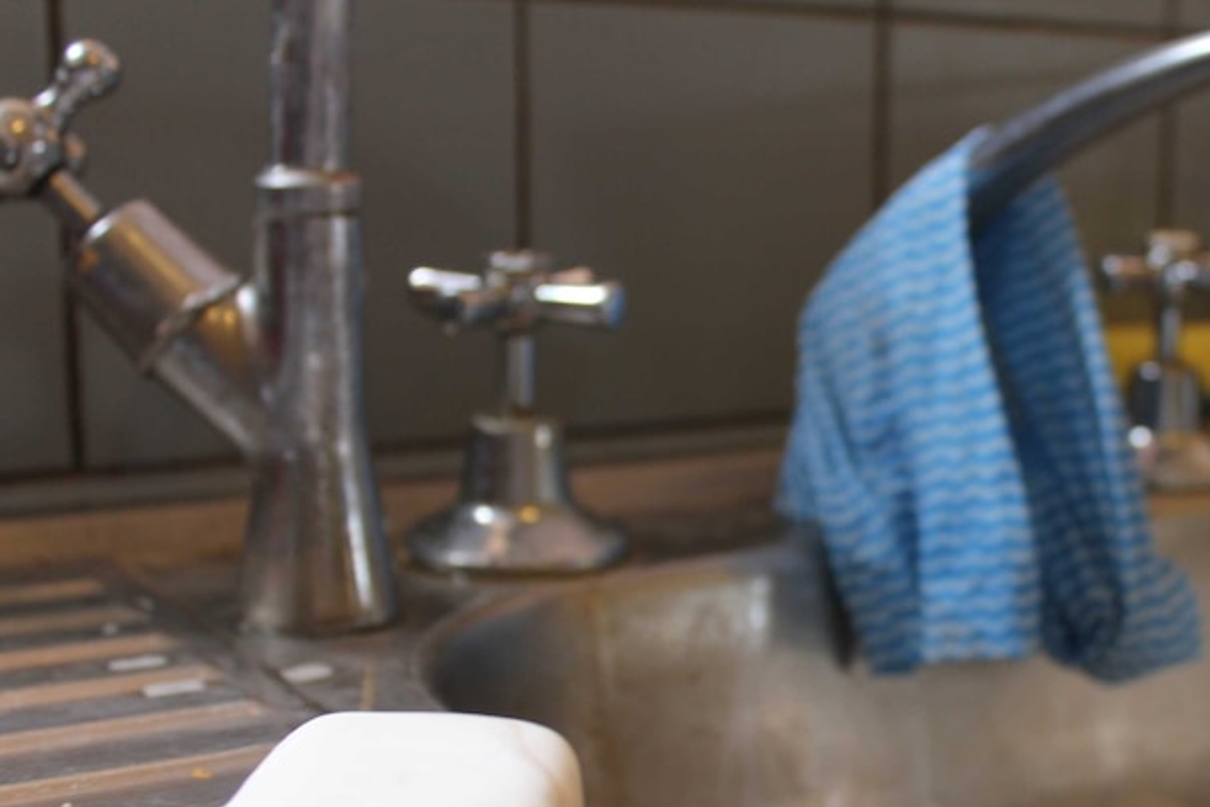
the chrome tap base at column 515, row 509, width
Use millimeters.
59
